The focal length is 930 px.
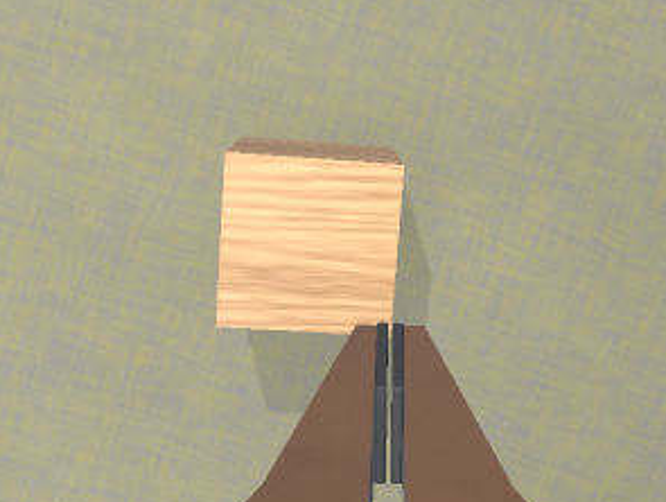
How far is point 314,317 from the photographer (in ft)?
1.037

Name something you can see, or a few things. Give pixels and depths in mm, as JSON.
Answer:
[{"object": "block", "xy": [308, 236], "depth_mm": 310}]

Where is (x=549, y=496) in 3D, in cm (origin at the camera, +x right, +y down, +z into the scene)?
(9.2, 10.4, 39.3)

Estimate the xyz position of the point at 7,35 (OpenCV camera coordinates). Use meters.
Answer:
(-0.122, -0.081, 0.354)

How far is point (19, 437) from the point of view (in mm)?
388

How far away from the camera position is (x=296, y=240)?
0.310 metres

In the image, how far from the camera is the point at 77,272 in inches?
14.70

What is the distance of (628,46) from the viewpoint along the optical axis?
1.161ft

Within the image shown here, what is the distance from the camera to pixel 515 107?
359 mm

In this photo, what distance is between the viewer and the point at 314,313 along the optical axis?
1.036ft

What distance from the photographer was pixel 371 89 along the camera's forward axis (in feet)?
1.174
